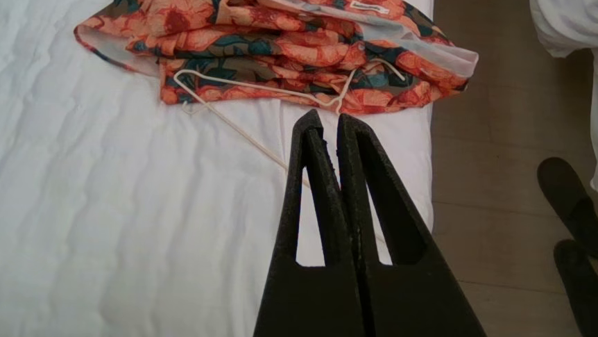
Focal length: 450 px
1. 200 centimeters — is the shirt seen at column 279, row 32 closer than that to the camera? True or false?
true
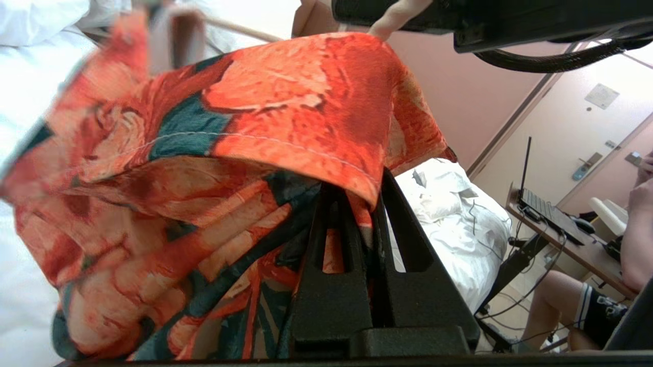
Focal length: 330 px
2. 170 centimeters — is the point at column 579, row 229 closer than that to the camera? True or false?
true
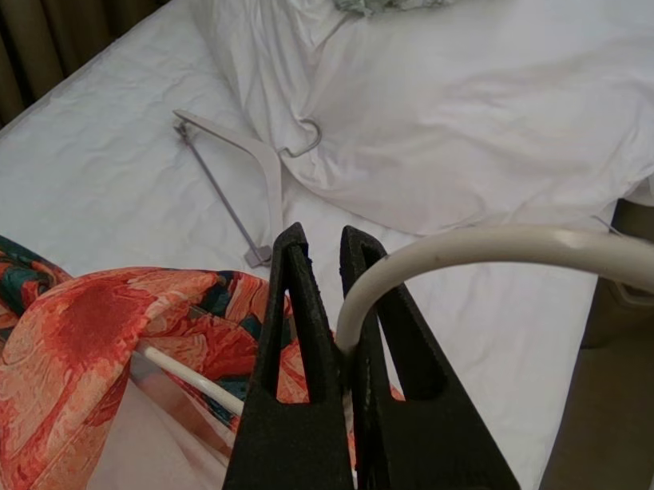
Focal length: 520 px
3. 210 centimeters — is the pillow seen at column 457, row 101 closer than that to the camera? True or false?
true
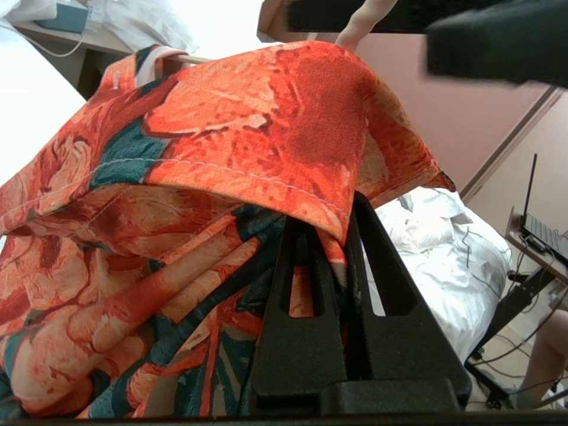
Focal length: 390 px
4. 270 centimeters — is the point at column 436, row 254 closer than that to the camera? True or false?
true
